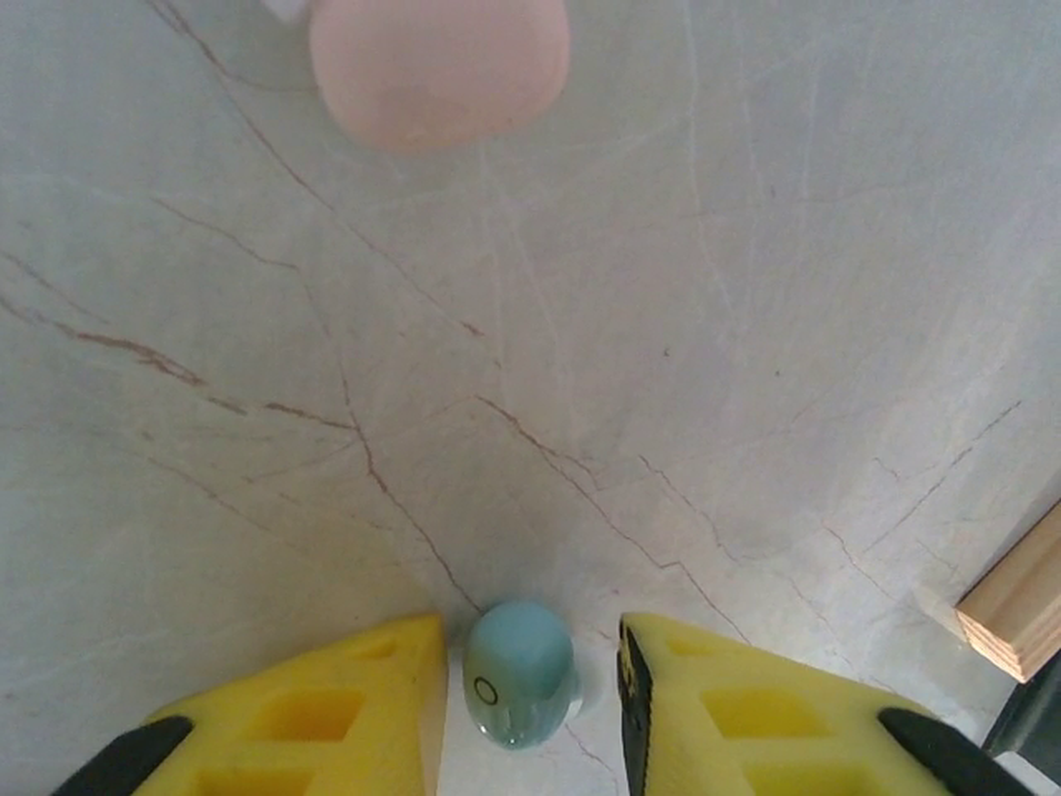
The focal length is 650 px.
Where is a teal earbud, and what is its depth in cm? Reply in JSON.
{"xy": [518, 672], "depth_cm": 8.5}
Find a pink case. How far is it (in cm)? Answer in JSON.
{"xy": [440, 68], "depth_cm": 5.8}
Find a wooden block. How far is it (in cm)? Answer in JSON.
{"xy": [1015, 606], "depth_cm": 15.8}
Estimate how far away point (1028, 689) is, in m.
0.214
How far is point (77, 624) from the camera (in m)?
0.069
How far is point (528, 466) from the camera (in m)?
0.086
